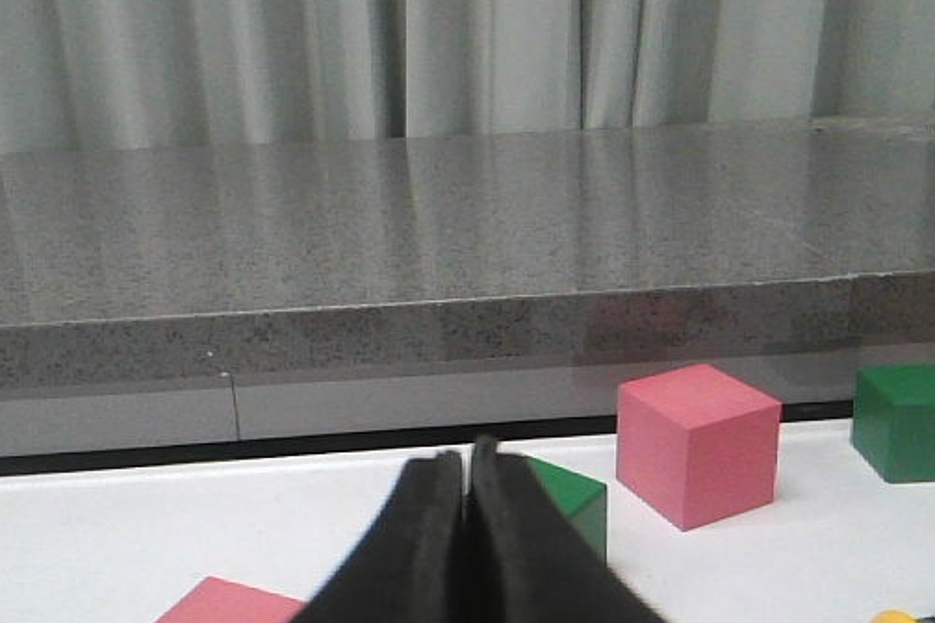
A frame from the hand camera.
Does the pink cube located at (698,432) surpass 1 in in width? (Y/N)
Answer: Y
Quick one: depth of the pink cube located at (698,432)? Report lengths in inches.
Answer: Depth: 18.1 in.
